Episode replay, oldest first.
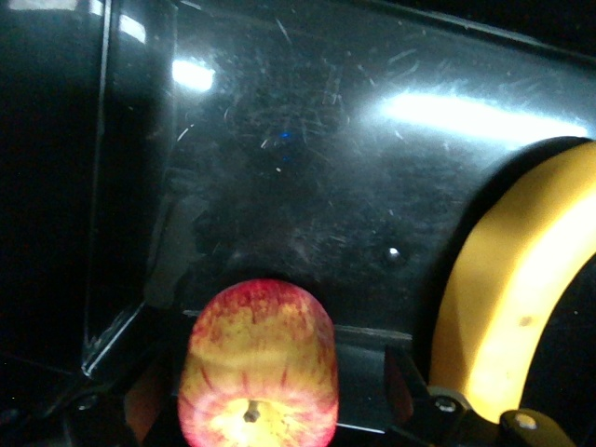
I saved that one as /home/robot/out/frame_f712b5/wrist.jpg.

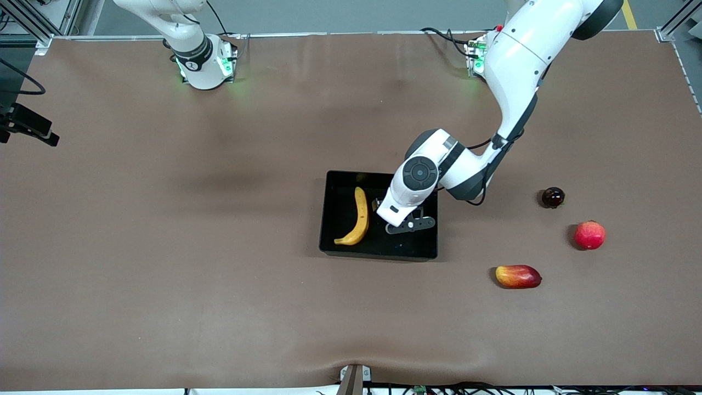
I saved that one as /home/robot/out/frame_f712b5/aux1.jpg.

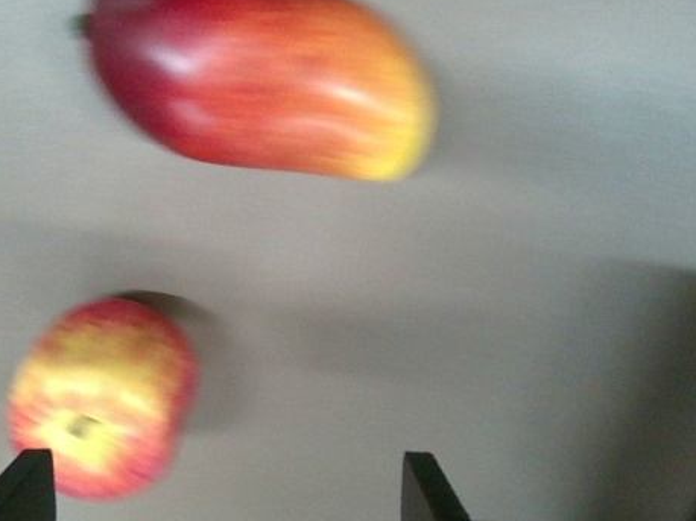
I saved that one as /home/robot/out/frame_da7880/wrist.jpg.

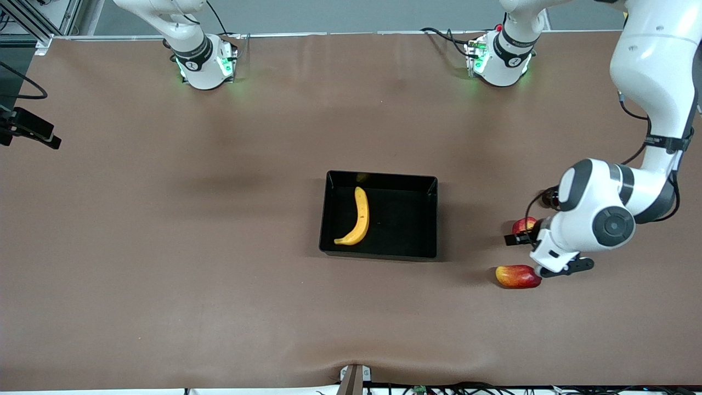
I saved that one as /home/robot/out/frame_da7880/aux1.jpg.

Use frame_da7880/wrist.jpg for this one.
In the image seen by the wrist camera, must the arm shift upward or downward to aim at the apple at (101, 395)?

Up, in its own frame.

